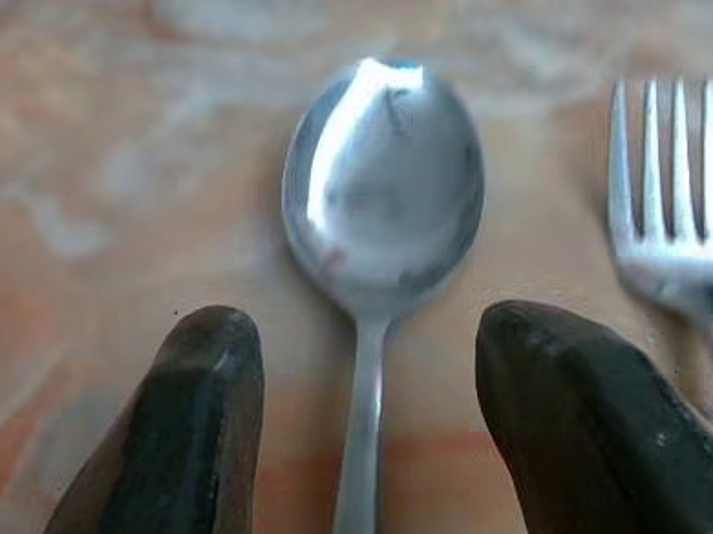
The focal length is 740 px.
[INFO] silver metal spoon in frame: yep
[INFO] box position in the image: no box visible
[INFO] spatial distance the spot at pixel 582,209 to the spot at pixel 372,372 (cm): 6
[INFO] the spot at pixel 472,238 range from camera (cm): 15
